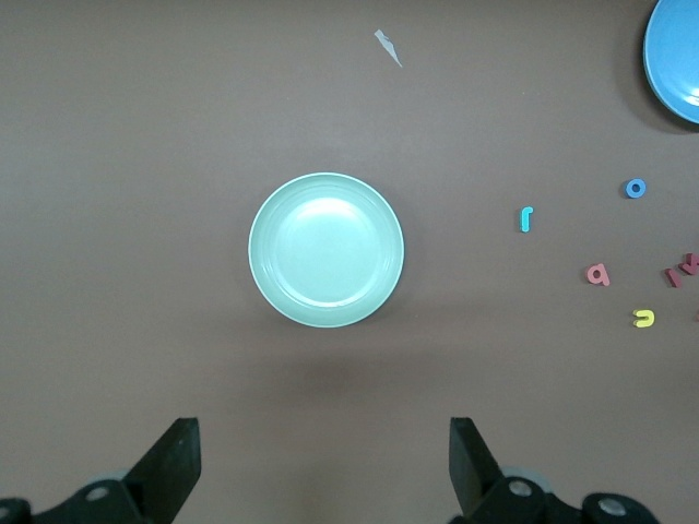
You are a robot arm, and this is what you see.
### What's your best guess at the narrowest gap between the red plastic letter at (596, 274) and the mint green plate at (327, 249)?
25 cm

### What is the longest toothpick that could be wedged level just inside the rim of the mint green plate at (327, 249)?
18 cm

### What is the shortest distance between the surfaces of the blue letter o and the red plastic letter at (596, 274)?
9 cm

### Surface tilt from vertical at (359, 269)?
88°

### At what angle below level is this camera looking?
84°

